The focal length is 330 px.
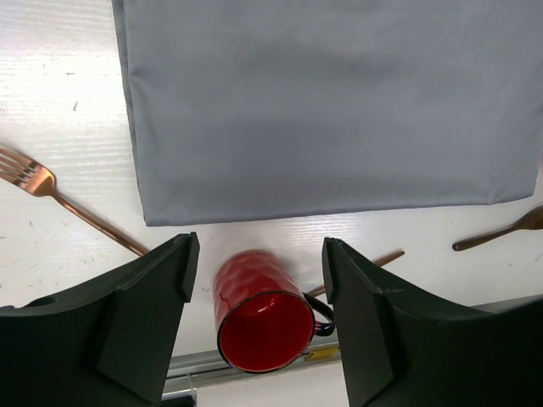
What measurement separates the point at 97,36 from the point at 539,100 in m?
0.466

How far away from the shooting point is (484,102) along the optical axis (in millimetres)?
366

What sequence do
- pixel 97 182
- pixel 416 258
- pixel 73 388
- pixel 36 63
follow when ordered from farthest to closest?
pixel 416 258 → pixel 97 182 → pixel 36 63 → pixel 73 388

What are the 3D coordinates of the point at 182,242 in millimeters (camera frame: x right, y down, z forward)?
(-37, 15, 138)

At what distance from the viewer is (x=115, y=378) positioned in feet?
0.266

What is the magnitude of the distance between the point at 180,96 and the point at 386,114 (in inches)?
7.95

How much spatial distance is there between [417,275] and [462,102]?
215 millimetres

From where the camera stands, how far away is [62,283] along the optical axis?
315 mm

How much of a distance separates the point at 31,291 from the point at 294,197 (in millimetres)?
267

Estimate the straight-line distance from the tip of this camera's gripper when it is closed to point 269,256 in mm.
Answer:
207

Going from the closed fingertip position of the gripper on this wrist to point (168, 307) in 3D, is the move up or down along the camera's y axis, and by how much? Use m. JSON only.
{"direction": "down", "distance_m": 0.020}

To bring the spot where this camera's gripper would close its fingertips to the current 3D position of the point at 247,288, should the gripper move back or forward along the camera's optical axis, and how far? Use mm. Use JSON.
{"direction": "forward", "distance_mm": 138}

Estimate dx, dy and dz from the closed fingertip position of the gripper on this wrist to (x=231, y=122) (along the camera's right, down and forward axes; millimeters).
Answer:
(-31, -93, 154)

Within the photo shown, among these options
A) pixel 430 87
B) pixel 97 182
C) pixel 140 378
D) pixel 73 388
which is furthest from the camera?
pixel 430 87

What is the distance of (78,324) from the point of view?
2.56 inches

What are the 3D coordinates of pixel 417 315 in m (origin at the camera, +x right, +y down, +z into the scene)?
(0.028, 0.021, 0.064)

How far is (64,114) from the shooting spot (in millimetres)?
270

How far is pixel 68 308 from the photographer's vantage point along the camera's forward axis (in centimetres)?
6.9

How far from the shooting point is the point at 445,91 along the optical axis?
0.348 meters

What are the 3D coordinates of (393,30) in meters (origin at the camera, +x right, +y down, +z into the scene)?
(0.115, -0.167, 0.313)

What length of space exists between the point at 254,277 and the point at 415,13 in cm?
29.0

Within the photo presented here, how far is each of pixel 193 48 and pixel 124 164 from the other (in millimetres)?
116

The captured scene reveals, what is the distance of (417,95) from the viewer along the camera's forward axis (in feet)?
1.116

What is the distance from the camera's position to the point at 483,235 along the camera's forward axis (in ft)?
1.427

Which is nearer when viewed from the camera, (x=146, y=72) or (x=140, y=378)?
(x=140, y=378)

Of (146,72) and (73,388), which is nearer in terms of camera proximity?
(73,388)
